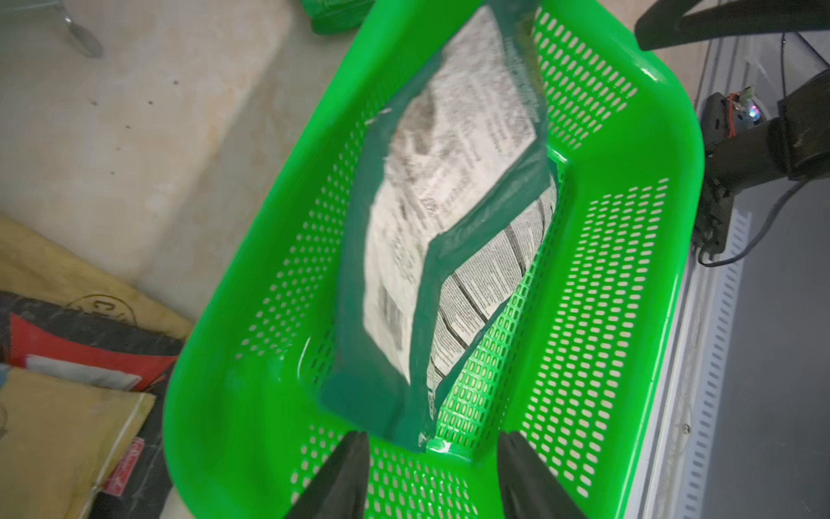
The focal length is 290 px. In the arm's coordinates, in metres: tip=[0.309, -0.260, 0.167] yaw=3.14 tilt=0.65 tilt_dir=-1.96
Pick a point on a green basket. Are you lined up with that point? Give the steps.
Green basket: at (557, 379)
Spot straight below the gripper: (375, 364)
Offset right in the picture ≈ 0.149 m
Offset up in the picture ≈ -0.014 m
Picture right, in the arm's axes = (cos(yaw), sin(yaw)) = (cos(3.14), sin(3.14)) = (-1.000, 0.002)
Picture up, in the arm's axes = (-sin(yaw), cos(yaw)) = (-0.002, -1.000)
Move = offset right · picture right + offset up · picture up = 0.149 · (-1.000, 0.002) + (-0.014) · (-0.002, -1.000) = (-0.149, 0.014) m
Goal = tip + move = (0.309, -0.260) + (-0.149, 0.014) = (0.160, -0.246) m
Length of the move = √((-0.149)² + 0.014²) = 0.150 m
Lined up (within 0.02 m)? 0.150 ≥ 0.02, so no
